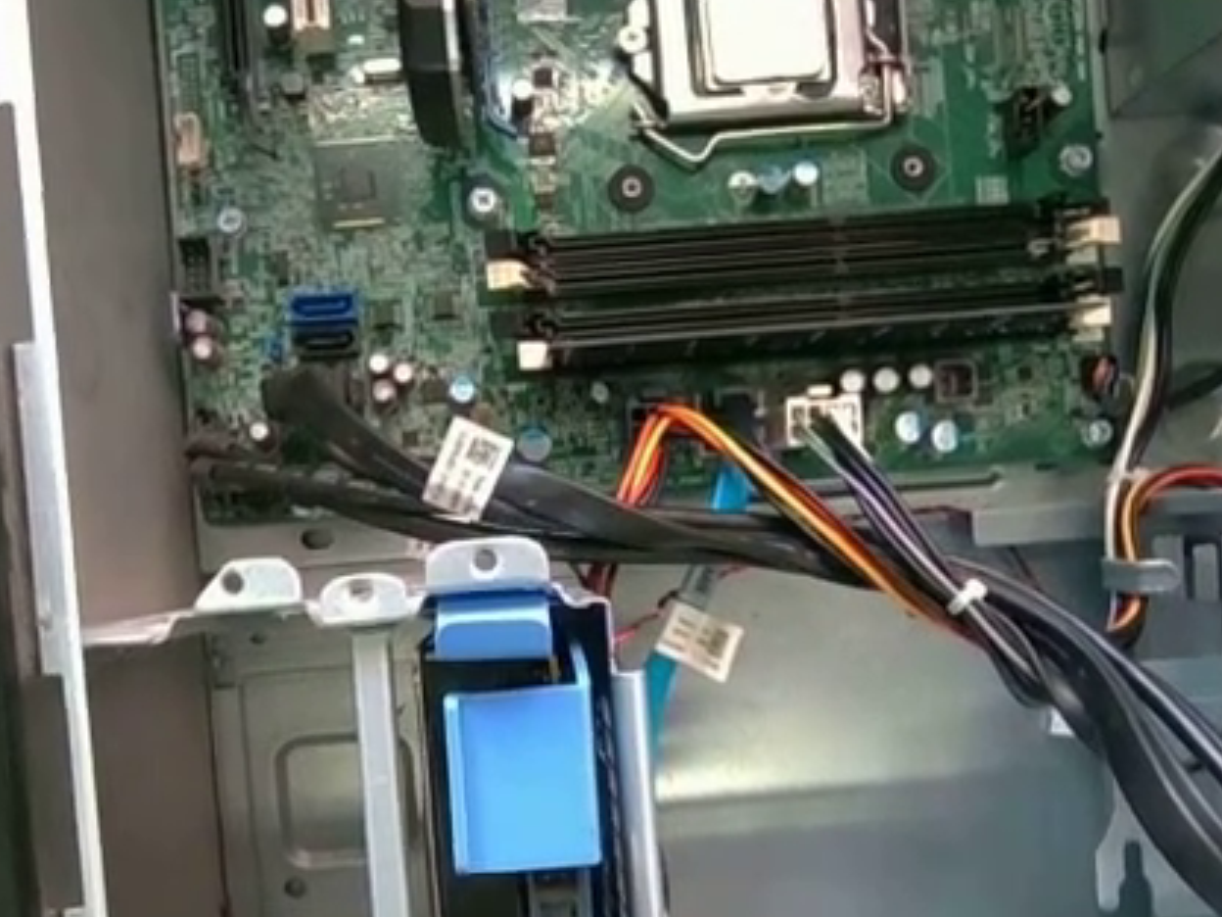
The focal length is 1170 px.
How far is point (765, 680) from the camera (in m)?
0.325
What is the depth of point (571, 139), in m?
0.303
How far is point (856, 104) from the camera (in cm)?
30.1
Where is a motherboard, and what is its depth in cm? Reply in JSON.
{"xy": [553, 148], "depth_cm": 30.3}
